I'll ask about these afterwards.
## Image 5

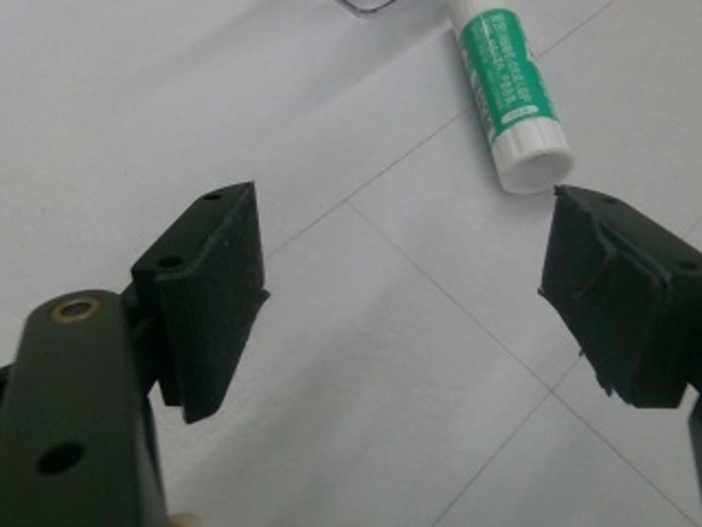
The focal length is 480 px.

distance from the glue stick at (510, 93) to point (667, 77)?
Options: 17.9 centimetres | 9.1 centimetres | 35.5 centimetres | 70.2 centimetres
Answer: 9.1 centimetres
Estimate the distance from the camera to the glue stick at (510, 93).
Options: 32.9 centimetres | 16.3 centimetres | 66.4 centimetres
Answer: 16.3 centimetres
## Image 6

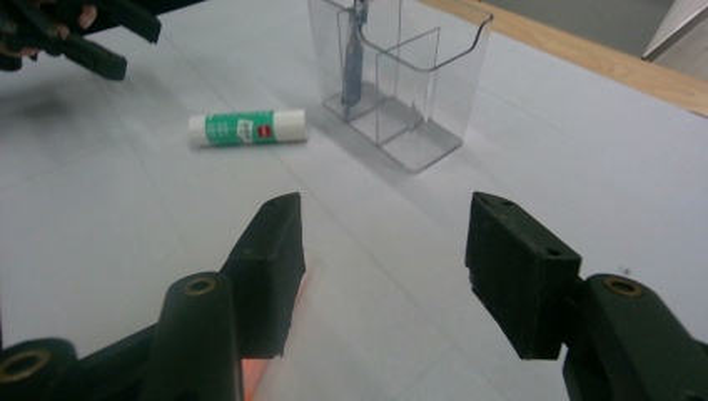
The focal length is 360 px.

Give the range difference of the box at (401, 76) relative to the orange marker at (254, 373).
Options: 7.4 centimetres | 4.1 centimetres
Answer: 4.1 centimetres
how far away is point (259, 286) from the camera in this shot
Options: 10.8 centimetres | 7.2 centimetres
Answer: 7.2 centimetres
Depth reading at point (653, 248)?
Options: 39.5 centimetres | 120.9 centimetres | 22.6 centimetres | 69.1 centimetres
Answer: 22.6 centimetres
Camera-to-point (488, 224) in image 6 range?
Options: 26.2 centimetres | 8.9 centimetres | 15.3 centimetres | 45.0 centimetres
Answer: 8.9 centimetres
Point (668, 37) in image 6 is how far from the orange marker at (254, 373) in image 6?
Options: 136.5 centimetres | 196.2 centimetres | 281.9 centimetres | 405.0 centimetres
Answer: 196.2 centimetres
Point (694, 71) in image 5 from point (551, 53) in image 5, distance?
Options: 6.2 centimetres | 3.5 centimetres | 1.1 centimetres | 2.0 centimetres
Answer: 6.2 centimetres
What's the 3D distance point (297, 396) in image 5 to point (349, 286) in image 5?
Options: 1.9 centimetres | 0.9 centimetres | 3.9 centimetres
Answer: 3.9 centimetres
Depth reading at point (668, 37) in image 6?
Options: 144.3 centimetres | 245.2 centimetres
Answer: 144.3 centimetres
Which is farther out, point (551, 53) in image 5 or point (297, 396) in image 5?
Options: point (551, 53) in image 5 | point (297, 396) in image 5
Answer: point (551, 53) in image 5
